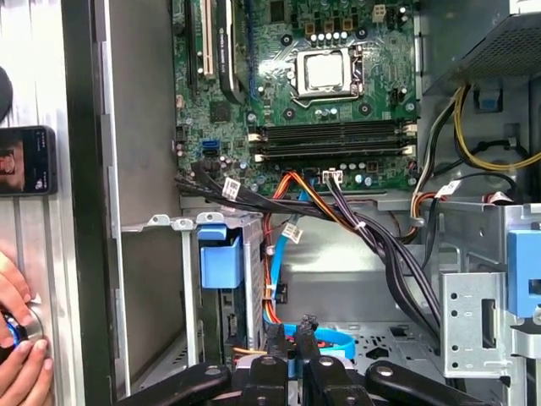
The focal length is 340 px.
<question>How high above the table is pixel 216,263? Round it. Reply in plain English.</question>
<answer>Measured up from the table, pixel 216,263 is at 16 cm.</answer>
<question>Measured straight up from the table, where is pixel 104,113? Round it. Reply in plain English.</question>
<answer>Measured up from the table, pixel 104,113 is at 17 cm.</answer>
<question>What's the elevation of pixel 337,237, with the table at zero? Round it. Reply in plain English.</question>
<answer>Measured up from the table, pixel 337,237 is at 0 cm.</answer>
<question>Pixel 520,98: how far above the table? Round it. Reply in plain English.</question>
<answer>Measured up from the table, pixel 520,98 is at 0 cm.</answer>
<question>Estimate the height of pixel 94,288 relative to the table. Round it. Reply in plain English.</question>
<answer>Relative to the table, the height of pixel 94,288 is 18 cm.</answer>
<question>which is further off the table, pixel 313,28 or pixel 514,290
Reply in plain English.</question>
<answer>Of pixel 313,28 and pixel 514,290, pixel 514,290 is higher.</answer>
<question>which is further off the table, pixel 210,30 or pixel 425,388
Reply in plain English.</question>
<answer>The one that's higher is pixel 425,388.</answer>
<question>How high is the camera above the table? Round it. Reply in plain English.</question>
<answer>The camera is 36 cm above the table.</answer>
